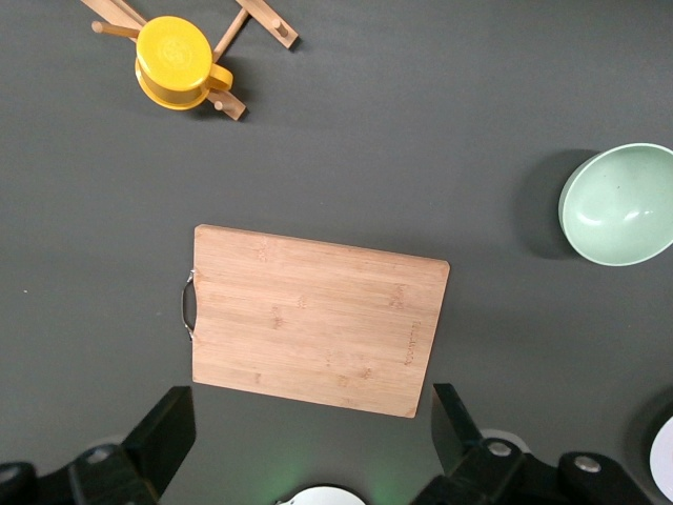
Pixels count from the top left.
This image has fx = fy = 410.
Give the pixel coordinates of the board. Don't guess: give 'null' if it isn't shown.

[317, 321]

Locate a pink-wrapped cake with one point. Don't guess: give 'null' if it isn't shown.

null

